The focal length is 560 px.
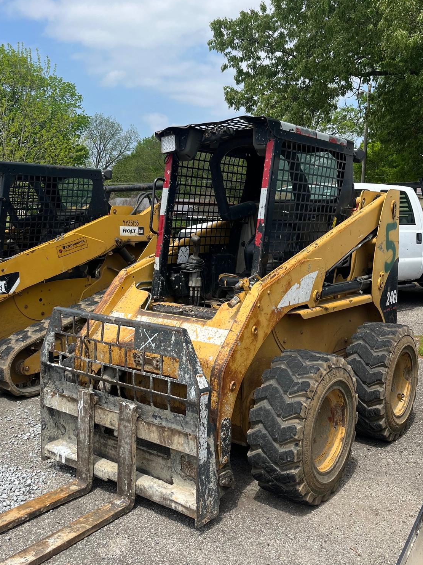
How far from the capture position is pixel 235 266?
513 cm

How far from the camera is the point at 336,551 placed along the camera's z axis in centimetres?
320

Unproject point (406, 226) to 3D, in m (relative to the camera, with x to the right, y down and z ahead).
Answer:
(3.40, -0.97, 9.85)

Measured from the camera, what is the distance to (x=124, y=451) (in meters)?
3.49

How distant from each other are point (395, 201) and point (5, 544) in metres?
4.32

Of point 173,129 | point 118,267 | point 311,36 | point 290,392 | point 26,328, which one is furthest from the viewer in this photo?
point 311,36

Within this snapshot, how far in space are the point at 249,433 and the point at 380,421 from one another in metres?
1.52

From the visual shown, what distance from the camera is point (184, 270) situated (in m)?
4.66

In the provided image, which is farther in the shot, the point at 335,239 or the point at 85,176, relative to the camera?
the point at 85,176

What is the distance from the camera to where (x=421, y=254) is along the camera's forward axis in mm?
10172

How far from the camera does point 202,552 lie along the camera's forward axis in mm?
3142

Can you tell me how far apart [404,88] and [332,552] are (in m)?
14.1

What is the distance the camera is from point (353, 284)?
194 inches

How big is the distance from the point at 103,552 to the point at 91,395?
992 millimetres

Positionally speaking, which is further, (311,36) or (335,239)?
(311,36)

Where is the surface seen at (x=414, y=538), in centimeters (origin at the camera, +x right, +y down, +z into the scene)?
(88, 111, 242)

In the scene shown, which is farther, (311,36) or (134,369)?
(311,36)

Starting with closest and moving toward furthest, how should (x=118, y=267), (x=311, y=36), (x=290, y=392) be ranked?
1. (x=290, y=392)
2. (x=118, y=267)
3. (x=311, y=36)

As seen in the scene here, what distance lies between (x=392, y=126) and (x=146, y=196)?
1041 centimetres

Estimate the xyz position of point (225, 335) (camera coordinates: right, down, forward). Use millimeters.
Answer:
(87, 338, 3561)

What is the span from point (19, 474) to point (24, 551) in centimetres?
117

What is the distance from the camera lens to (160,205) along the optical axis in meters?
4.74

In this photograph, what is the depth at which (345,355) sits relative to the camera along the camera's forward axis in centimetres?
495
